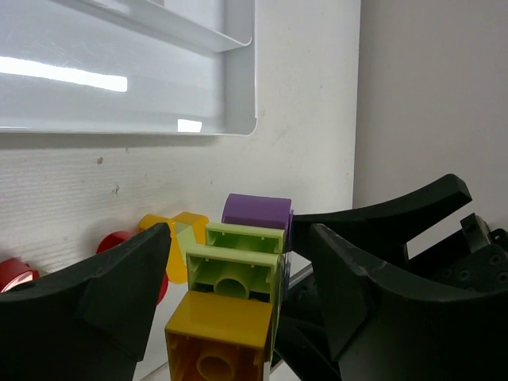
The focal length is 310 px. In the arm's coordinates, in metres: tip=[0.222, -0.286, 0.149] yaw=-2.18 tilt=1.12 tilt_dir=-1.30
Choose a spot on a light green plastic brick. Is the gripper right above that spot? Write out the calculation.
Light green plastic brick: at (251, 238)
Where the gripper would land: (233, 227)
Offset right in the image ≈ -0.016 m (measured in the arm's xy plane; from this camera angle, the point appears right of the landing spot)
Offset up in the image ≈ 0.001 m
Image right, in the arm's axes = (cos(yaw), sin(yaw)) = (cos(-2.18), sin(-2.18)) = (-0.572, -0.820)
Image up, in the arm's axes = (-sin(yaw), cos(yaw)) = (0.820, -0.572)
Move = offset right * image right + offset up * image up = -0.016 * (-0.572, -0.820) + 0.001 * (0.820, -0.572) = (0.010, 0.013) m
Target = tip + move = (0.222, -0.286) + (0.010, 0.013) = (0.232, -0.273) m
Length of the move = sqrt(0.010^2 + 0.013^2) = 0.016 m
Lined up (within 0.02 m)? 0.016 < 0.02, so yes
